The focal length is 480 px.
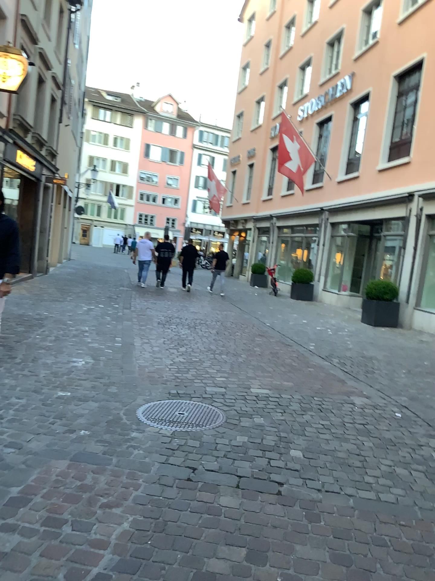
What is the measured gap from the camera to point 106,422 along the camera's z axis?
11.7ft

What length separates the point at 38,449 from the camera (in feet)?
9.87

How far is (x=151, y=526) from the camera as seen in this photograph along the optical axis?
2.28 m

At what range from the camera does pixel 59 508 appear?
235 centimetres

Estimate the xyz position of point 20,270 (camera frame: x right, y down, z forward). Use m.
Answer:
(-1.82, -0.13, 4.48)

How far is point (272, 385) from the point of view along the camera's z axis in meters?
4.97

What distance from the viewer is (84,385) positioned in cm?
428

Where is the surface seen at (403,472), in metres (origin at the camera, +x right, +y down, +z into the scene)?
(1.25, 1.26, 3.24)

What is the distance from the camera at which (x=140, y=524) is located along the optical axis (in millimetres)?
2293

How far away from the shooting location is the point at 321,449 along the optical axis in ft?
11.4

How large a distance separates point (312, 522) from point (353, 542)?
0.22 m

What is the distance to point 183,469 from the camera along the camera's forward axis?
9.57 feet

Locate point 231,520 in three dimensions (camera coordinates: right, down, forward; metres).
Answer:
(0.07, 1.17, 2.41)

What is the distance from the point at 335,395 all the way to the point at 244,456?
1.93m
